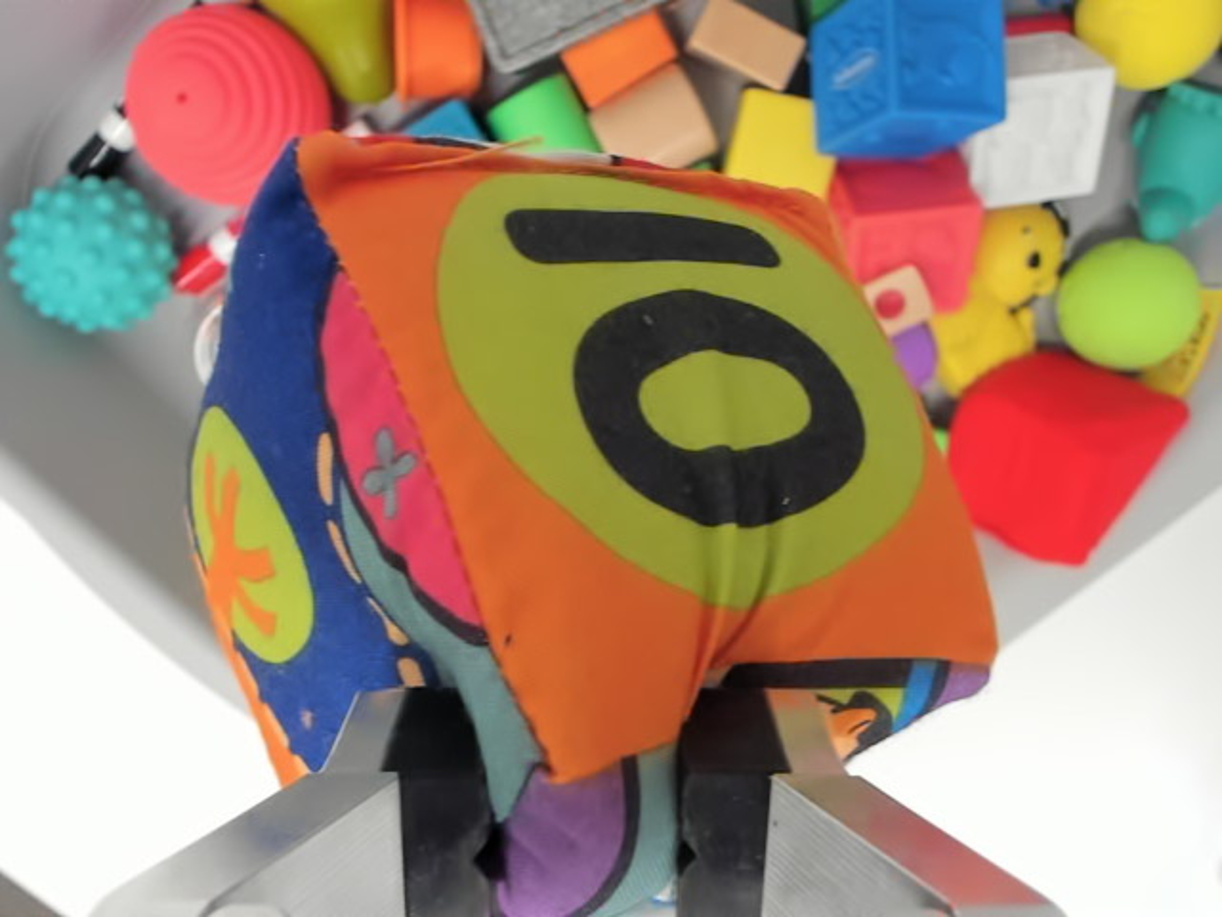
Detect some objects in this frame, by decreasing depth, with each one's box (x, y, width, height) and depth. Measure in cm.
- yellow bear toy: [932, 204, 135, 193]; 44.3 cm
- lime green ball: [1058, 239, 145, 132]; 43.9 cm
- red toy block: [949, 352, 239, 213]; 43.4 cm
- wooden block: [561, 11, 117, 96]; 43.3 cm
- wooden block: [863, 266, 71, 72]; 43.1 cm
- teal spiky ball: [6, 176, 170, 156]; 42.7 cm
- wooden block: [590, 63, 126, 105]; 42.6 cm
- yellow toy block: [724, 88, 112, 111]; 42.4 cm
- white toy block: [962, 32, 153, 176]; 41.4 cm
- red toy block: [829, 151, 154, 162]; 41.2 cm
- wooden block: [687, 0, 119, 90]; 41.1 cm
- blue toy block: [403, 99, 86, 42]; 40.8 cm
- red ridged ball: [126, 4, 206, 202]; 39.0 cm
- blue toy block: [811, 0, 195, 159]; 37.2 cm

